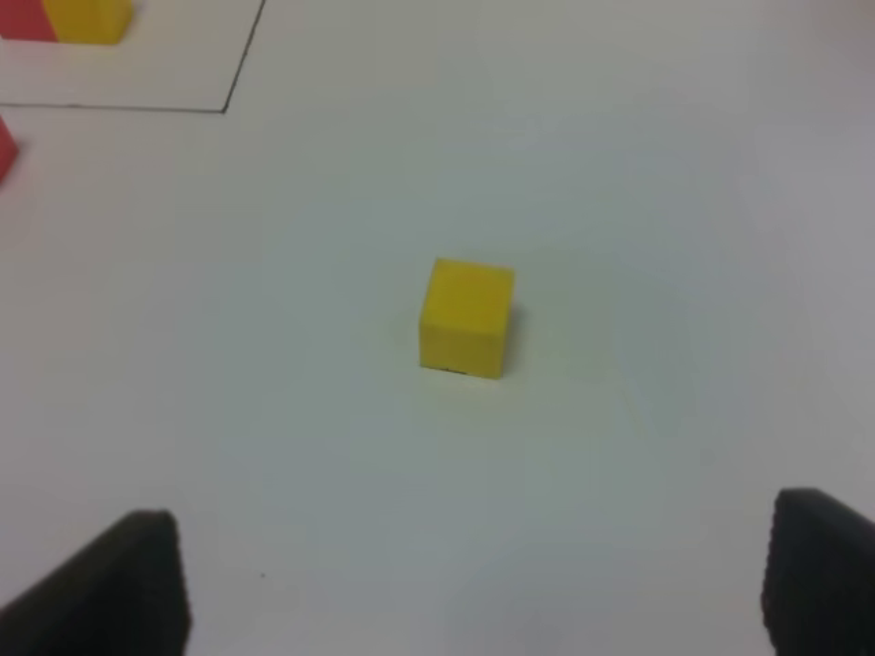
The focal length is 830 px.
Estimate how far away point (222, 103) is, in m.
0.540
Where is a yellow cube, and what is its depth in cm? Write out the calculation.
Location: (466, 310)
Opposite edges: (457, 372), (472, 263)
Apparent span = √((472 - 457)² + (372 - 263)²) = 110 px
Actual span ≈ 5.4 cm
Depth = focal length · actual span / apparent span = 830 · 5.4 / 110 = 40.7 cm
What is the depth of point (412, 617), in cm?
34.5
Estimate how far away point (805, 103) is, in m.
0.552
